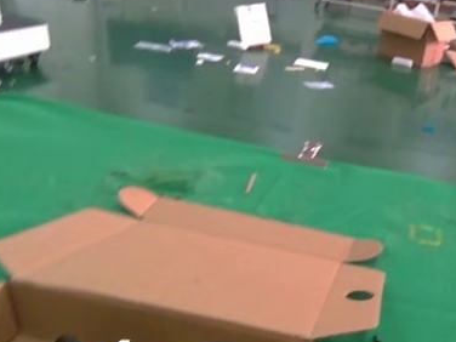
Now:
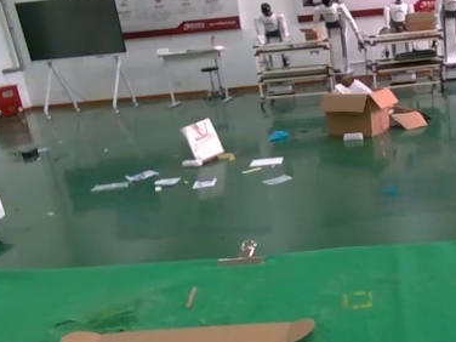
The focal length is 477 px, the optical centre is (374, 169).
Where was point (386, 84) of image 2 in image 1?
[446, 17]
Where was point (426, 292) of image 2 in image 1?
out of view
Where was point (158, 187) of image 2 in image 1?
[200, 60]
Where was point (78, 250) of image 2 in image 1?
[111, 101]
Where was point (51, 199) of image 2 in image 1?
[93, 44]
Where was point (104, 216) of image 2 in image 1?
[142, 75]
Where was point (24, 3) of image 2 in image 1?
out of view
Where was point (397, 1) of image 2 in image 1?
out of view
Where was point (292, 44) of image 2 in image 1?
out of view
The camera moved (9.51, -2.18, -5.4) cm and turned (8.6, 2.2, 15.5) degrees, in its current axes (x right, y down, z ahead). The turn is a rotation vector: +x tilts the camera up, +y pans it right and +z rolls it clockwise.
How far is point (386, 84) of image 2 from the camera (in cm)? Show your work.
In image 1: (446, 17)
Lens distortion: small
Corrected for the turn = (446, 17) rotated by (-8.6, -2.2, -15.5) degrees = (393, 82)
Shift in x = 393 - 386 = 7 px, too small to triangulate
Depth by eye ≈ 643.1 cm
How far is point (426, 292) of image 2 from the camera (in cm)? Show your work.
In image 1: out of view, so can't triangulate
Depth by eye ≈ 63.9 cm
